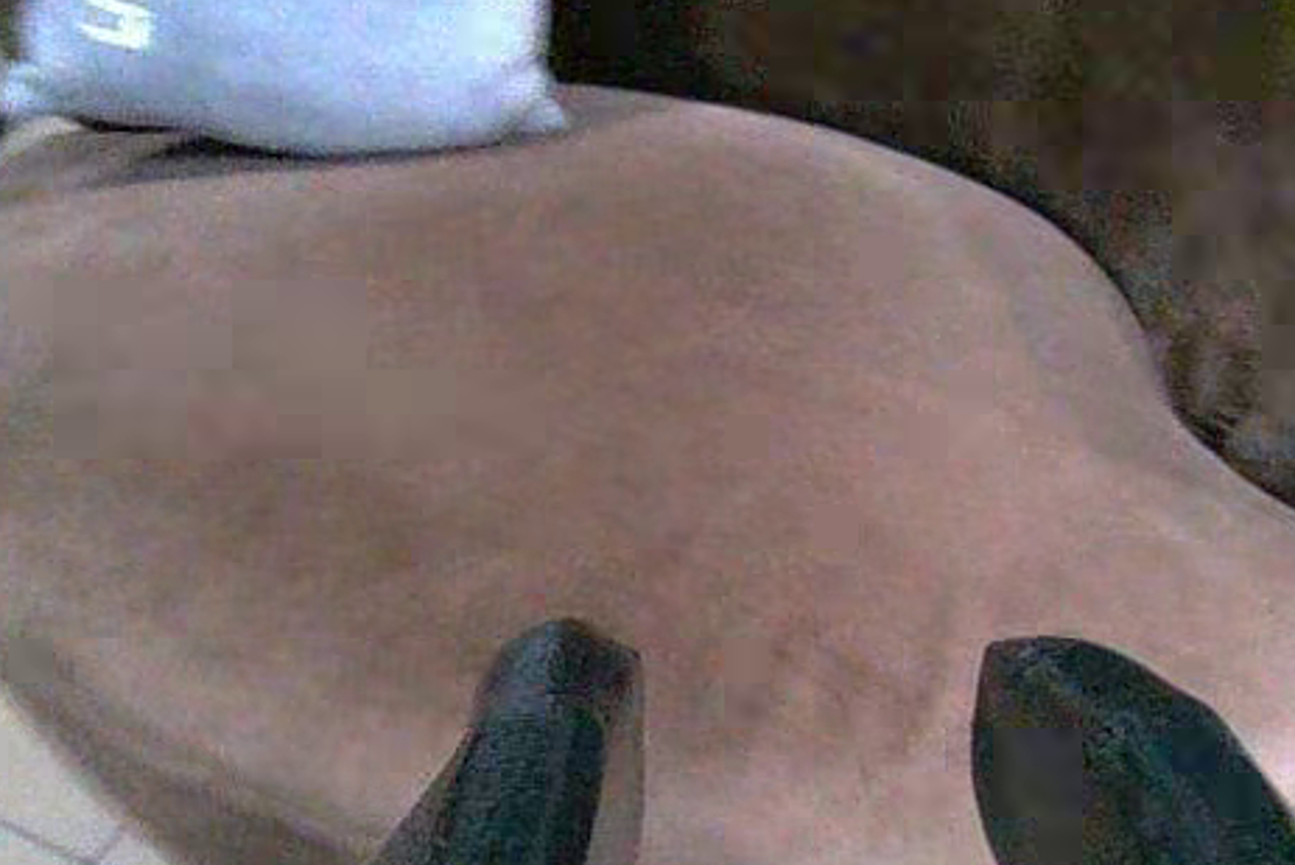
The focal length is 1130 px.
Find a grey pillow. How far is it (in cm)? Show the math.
Position in the image: (281, 34)
Edge pixels: (23, 37), (544, 37)
Size in pixels = 544 - 23 = 521 px
Physical size ≈ 24.9 cm
Depth = focal length * physical size / size in pixels = 1130 * 24.9 / 521 = 54.0 cm
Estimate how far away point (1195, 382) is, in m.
0.471
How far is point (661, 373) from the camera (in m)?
0.451
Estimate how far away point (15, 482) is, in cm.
43.3
